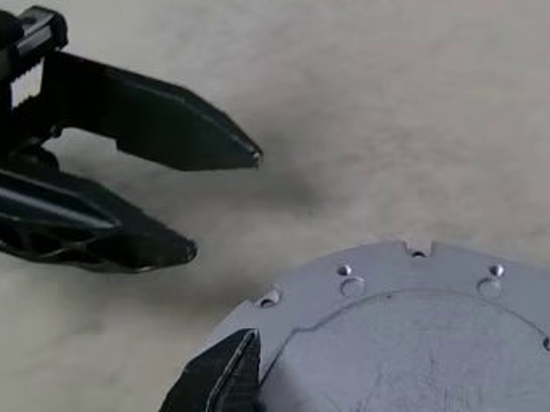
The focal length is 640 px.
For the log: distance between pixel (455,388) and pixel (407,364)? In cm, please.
It comes to 0.9 centimeters.
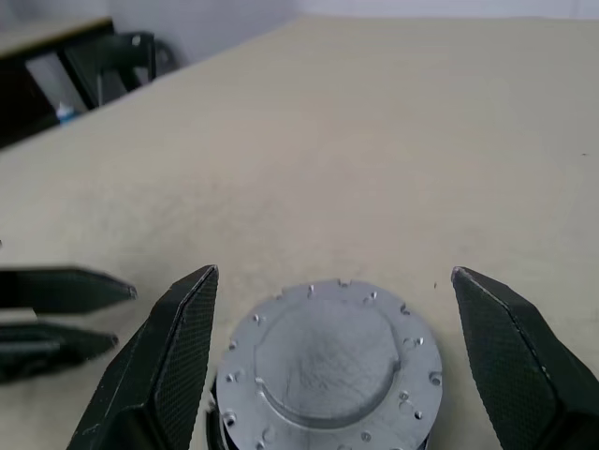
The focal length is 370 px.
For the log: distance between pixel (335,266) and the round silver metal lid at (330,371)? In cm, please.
It comes to 9.5 centimeters.
